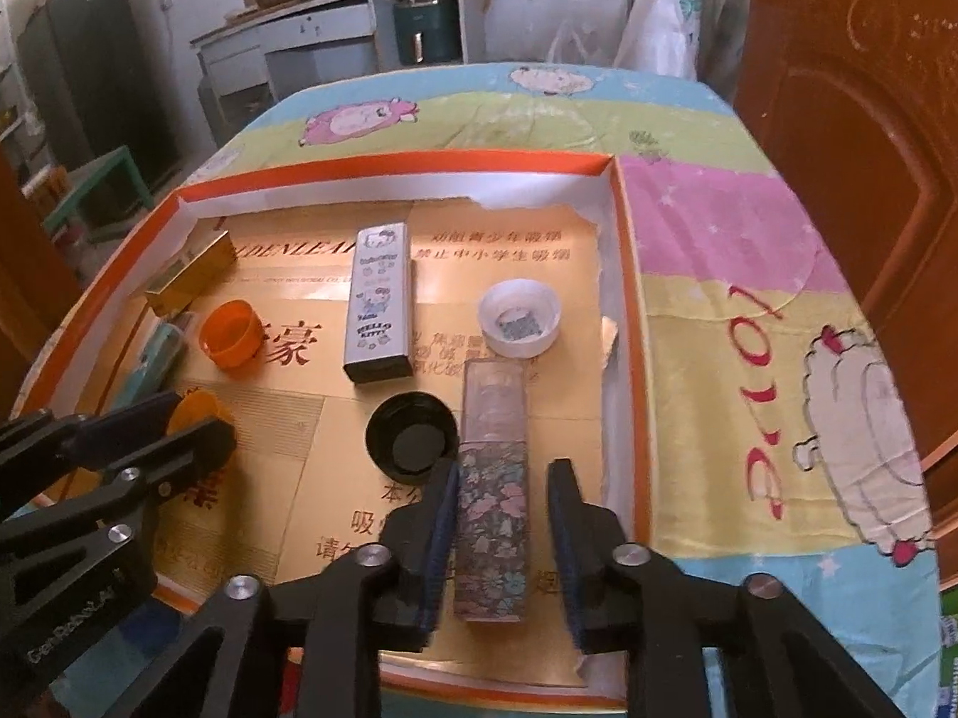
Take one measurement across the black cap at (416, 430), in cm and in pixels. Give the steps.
Physical size ~ 2.9 cm
Endpoints: (377, 466), (445, 405)
Size in pixels = sqrt((445 - 377)**2 + (466 - 405)**2) = 91 px
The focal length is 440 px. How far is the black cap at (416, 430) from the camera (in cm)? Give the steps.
Depth = focal length * physical size / size in pixels = 440 * 2.9 / 91 = 14.0 cm
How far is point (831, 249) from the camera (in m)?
0.505
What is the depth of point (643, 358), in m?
0.128
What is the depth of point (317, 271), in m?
0.200
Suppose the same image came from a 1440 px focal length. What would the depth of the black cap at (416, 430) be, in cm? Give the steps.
Depth = focal length * physical size / size in pixels = 1440 * 2.9 / 91 = 45.9 cm
